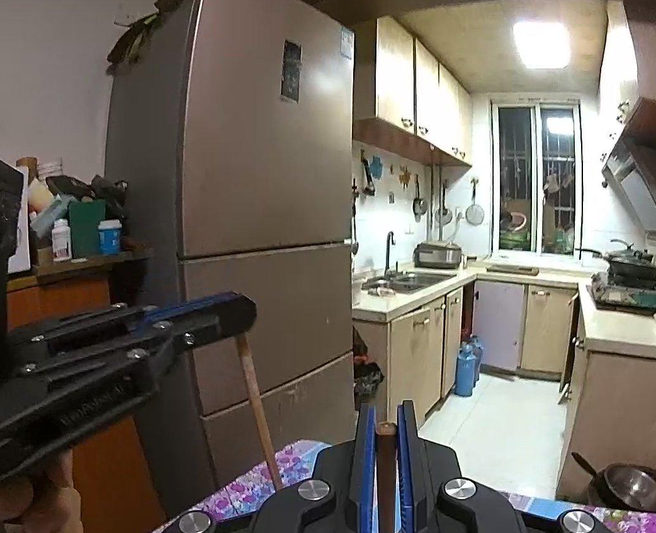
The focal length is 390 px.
> At what distance from the camera does pixel (518, 272) appear? Answer in a sentence.
The depth is 2.69 meters.
> closer to camera: pixel (481, 472) or the tall fridge located at (259, 198)? Tell me briefly.
Closer: the tall fridge located at (259, 198)
> distance camera pixel (373, 167)
Tell me briefly.
2.52 meters or so.
> Between pixel (475, 123) and pixel (164, 297), which is nearer the lens? Tell me briefly.
Pixel (164, 297).
> Tell me how far into the scene pixel (628, 515) sits, measured from the camera. Answer in a sentence.
It's about 0.39 meters away.
